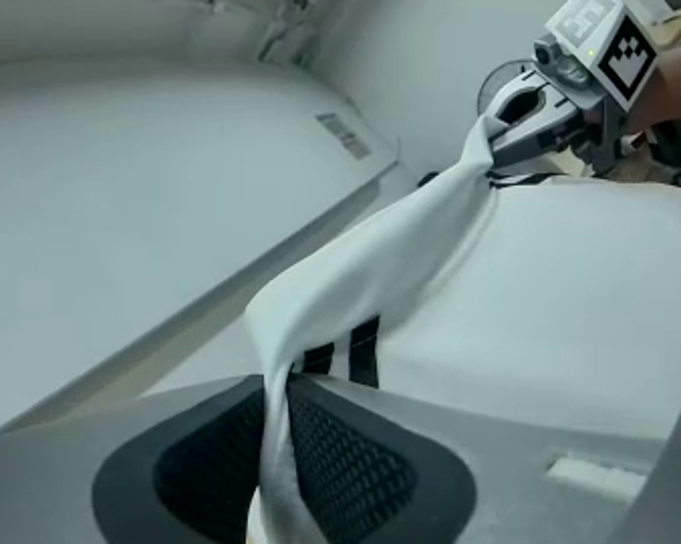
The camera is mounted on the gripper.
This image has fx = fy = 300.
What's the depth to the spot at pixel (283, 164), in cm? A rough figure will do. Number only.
178

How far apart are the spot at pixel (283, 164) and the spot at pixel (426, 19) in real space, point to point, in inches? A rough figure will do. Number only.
85

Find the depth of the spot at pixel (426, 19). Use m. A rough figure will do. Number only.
2.31

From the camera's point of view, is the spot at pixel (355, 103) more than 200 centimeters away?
yes

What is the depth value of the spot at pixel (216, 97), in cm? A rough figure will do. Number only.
168

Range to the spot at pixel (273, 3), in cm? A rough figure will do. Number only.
201

